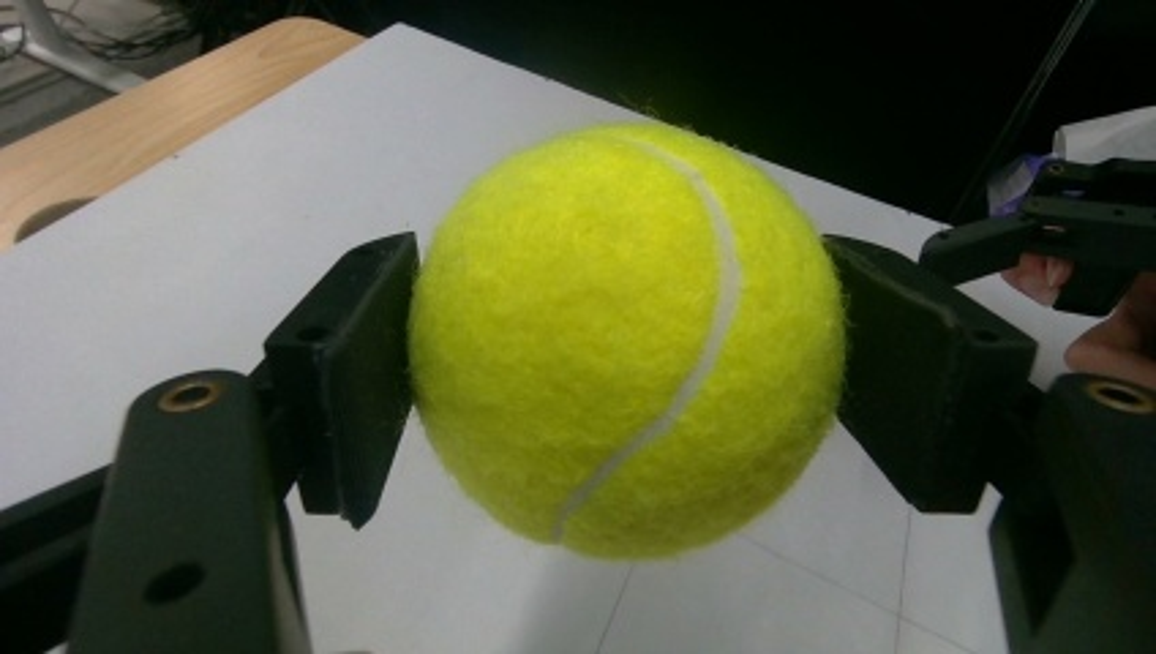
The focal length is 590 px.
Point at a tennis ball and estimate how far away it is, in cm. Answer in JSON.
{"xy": [628, 339], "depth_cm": 7.4}
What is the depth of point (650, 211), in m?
0.077
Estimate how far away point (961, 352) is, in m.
0.074
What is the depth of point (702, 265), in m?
0.076
